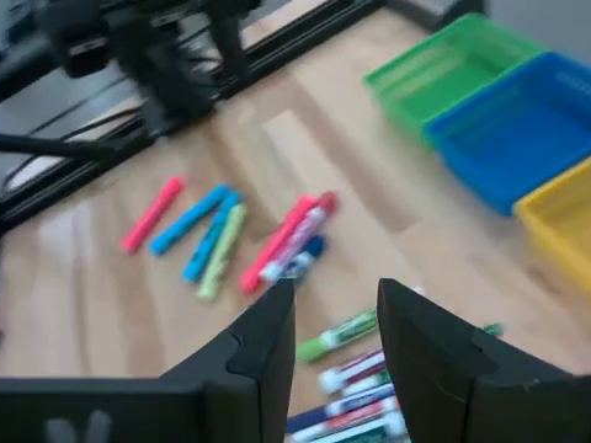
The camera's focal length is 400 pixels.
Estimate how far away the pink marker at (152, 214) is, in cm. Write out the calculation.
True span ≈ 12.2 cm
Edge pixels: (125, 250), (181, 177)
Apparent span = √((181 − 125)² + (250 − 177)²) = 92 px
Distance = focal length × true span / apparent span = 400 × 12.2 / 92 = 53.0 cm
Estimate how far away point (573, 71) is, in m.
0.381
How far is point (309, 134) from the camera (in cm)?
53.2
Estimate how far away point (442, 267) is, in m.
0.371
